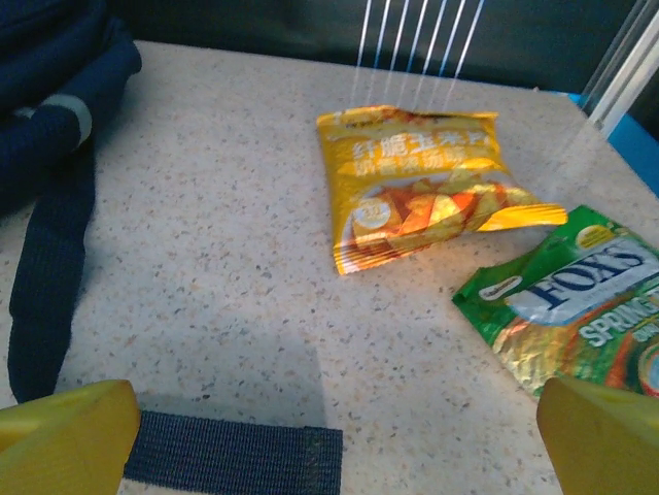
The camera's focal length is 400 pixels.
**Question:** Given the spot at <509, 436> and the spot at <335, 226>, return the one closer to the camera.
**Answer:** the spot at <509, 436>

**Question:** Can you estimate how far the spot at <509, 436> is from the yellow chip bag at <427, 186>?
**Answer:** approximately 5.3 inches

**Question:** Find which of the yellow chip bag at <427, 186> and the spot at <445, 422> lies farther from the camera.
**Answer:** the yellow chip bag at <427, 186>

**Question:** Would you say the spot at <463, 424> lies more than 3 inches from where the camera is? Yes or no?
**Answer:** yes

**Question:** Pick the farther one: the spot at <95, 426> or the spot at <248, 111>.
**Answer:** the spot at <248, 111>

